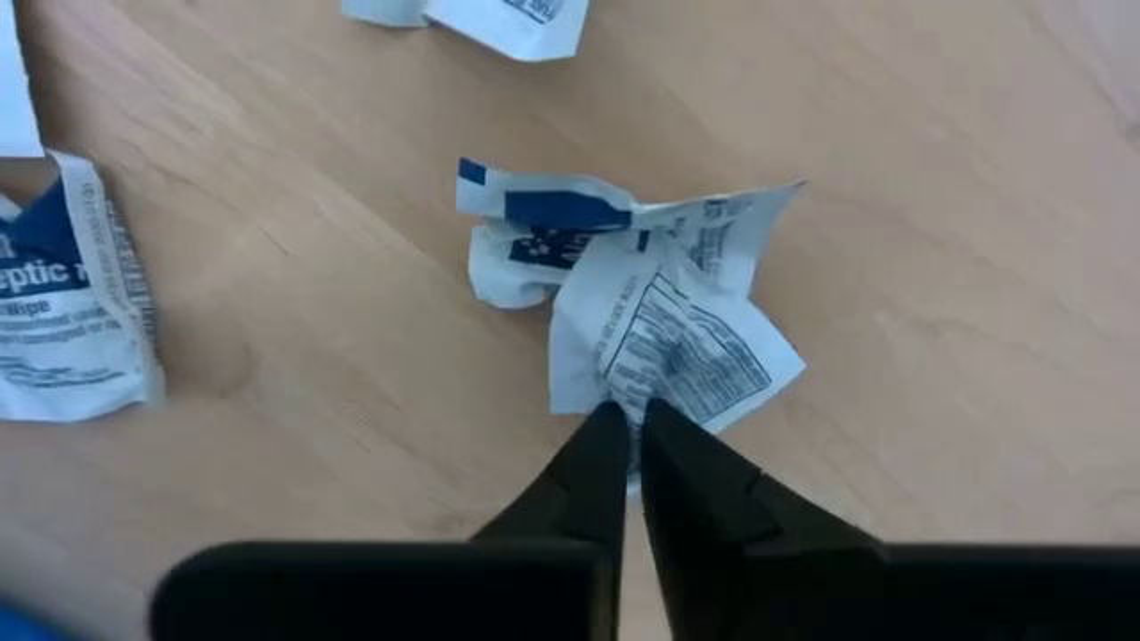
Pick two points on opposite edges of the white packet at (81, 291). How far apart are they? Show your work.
Physical size: about 4.6 cm
Opposite edges: (81, 159), (81, 419)
Size in the image = 419 - 159 = 260 px
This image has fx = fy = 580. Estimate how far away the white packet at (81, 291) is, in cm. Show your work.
Depth = focal length * physical size / size in the image = 580 * 4.6 / 260 = 10.3 cm
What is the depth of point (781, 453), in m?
0.12
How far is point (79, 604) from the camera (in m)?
0.12
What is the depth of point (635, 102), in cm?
9.7
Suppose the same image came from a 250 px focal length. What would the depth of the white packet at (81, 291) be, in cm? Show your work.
Depth = focal length * physical size / size in the image = 250 * 4.6 / 260 = 4.4 cm
